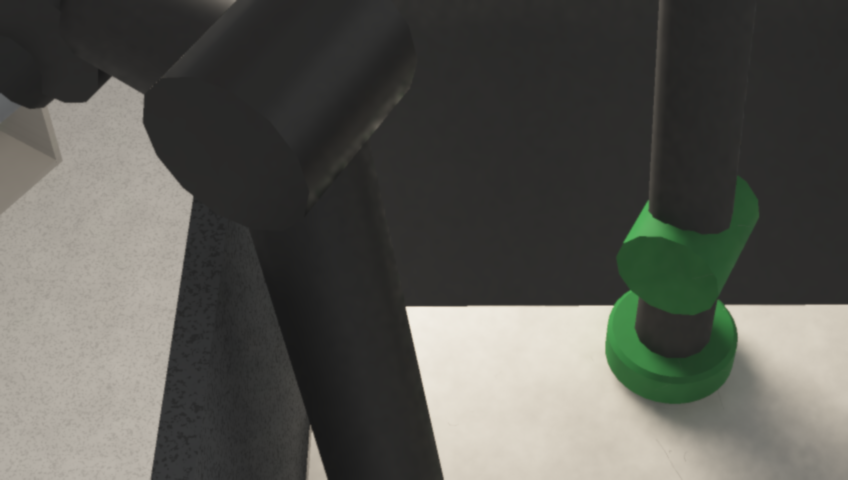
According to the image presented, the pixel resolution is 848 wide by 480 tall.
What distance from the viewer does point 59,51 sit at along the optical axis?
875 millimetres

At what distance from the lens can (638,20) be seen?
1437mm

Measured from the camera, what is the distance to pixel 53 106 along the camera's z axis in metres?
2.492

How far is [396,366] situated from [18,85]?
303 mm

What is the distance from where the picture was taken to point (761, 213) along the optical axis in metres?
1.640

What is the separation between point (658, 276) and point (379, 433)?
37.0 centimetres

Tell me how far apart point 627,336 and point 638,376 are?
36 mm

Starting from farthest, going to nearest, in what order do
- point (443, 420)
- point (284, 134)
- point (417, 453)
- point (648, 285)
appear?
point (443, 420) → point (648, 285) → point (417, 453) → point (284, 134)

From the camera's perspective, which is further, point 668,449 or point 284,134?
point 668,449

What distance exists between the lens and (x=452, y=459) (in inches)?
46.37

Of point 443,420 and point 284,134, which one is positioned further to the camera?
point 443,420

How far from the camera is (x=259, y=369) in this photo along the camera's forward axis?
92.1cm

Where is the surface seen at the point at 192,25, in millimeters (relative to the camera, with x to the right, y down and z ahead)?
(-108, -100, 705)

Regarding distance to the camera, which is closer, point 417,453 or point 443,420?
point 417,453

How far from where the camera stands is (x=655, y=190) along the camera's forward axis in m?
1.079

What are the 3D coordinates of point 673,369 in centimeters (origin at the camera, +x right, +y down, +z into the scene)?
(19.6, 10.2, 118.8)

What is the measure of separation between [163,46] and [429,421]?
26.5 centimetres

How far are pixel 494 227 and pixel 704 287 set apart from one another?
22.90 inches

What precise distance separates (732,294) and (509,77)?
1.418 feet

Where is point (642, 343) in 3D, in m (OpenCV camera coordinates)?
(0.174, 0.083, 1.205)

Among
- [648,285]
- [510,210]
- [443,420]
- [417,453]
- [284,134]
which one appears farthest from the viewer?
[510,210]

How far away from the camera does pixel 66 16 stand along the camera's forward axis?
839 millimetres

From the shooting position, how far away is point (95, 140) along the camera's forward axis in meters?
2.437
